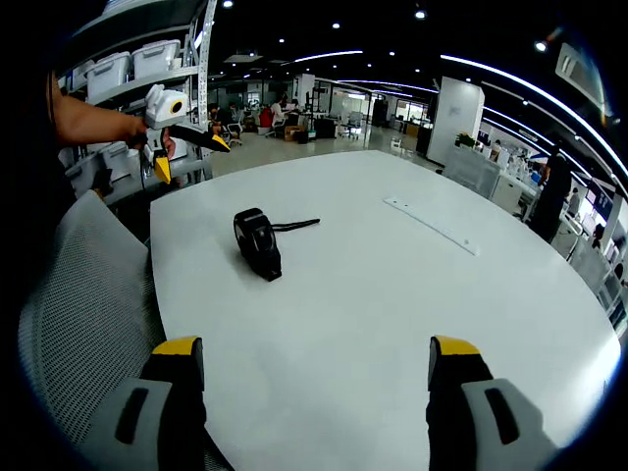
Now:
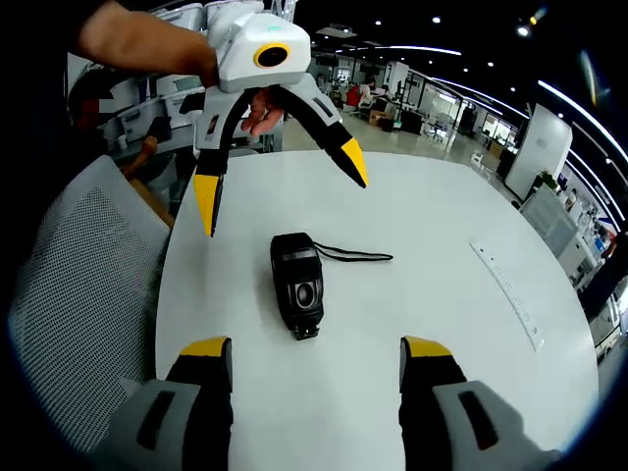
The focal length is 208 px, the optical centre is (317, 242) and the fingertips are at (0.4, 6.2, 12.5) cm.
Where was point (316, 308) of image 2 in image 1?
[275, 250]
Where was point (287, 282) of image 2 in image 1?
[252, 232]
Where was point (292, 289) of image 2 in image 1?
[257, 237]
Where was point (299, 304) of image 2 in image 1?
[264, 247]
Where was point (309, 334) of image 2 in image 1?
[275, 275]
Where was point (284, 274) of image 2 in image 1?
[248, 229]
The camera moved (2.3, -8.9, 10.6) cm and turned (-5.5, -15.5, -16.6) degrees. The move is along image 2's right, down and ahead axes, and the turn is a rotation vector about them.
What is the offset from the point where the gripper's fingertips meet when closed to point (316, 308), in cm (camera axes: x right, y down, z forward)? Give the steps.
In image 1: (275, 250)
Lens distortion: small
Without the rotation = (275, 250) rotated by (5.5, 15.5, 16.6) degrees = (333, 226)
Disparity in y = 226 - 308 = -82 px
Pixels from centre = 226 - 242 = -16 px
Depth = (focal length × move down - pixels from centre × move ahead) / disparity = (208 × (-8.9) - (-16) × 10.6) / (-82) = (-1851.2 - (-169.6)) / (-82) = -1681.6 / (-82) = 20.5 cm
Right of the camera ≈ -0.1 cm
Down from the camera ≈ 6.7 cm
From the fingertips = (right, down, depth) - fingertips = (-0.1, 6.7, 20.5) - (0.4, 6.2, 12.5) = (-0.5, 0.5, 8.0) cm
Between the fingers? no
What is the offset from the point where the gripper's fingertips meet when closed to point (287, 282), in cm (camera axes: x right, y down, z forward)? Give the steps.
In image 1: (252, 232)
Lens distortion: small
Without the rotation = (252, 232) rotated by (5.5, 15.5, 16.6) degrees = (317, 203)
Disparity in y = 203 - 282 = -79 px
Pixels from centre = 203 - 242 = -39 px
Depth = (focal length × move down - pixels from centre × move ahead) / disparity = (208 × (-8.9) - (-39) × 10.6) / (-79) = (-1851.2 - (-413.4)) / (-79) = -1437.8 / (-79) = 18.2 cm
Right of the camera = (x - centre x) × depth / focal length = (287 - 317) × 18.2 / 208 = -2.6 cm
Down from the camera = (y - centre y) × depth / focal length = (282 - 242) × 18.2 / 208 = 3.5 cm
From the fingertips = (right, down, depth) - fingertips = (-2.6, 3.5, 18.2) - (0.4, 6.2, 12.5) = (-3.0, -2.7, 5.7) cm
Between the fingers? no
